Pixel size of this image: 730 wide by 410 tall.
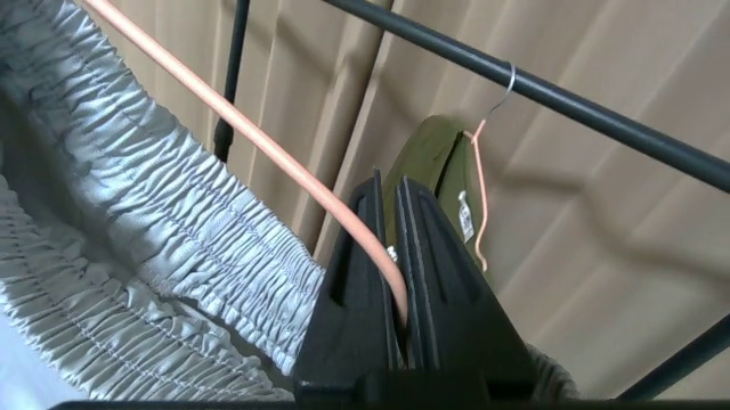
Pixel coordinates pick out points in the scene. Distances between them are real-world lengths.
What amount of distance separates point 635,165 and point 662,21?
183 millimetres

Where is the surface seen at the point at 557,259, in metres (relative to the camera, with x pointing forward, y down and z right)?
(0.617, 0.088, 0.325)

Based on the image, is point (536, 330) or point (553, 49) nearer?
point (553, 49)

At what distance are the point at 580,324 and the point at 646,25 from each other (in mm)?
462

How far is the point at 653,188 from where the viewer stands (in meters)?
0.507

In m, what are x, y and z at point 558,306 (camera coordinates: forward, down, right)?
(0.644, 0.175, 0.342)

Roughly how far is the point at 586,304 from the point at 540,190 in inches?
8.42

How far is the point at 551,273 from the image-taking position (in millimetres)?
629

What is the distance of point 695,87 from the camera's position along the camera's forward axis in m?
0.438

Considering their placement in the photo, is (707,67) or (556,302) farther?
(556,302)

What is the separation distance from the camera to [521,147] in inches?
21.81

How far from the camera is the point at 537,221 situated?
1.987ft

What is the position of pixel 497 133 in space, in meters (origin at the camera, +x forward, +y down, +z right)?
(0.564, -0.111, 0.206)

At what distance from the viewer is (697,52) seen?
16.72 inches

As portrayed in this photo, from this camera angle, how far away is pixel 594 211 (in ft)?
1.841

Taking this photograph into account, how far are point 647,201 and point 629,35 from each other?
226 millimetres

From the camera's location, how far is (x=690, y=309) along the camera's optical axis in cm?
53.0

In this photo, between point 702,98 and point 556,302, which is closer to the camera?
point 702,98

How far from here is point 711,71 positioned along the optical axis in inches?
16.78

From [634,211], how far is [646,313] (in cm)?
16.8

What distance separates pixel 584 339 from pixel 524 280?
141 millimetres
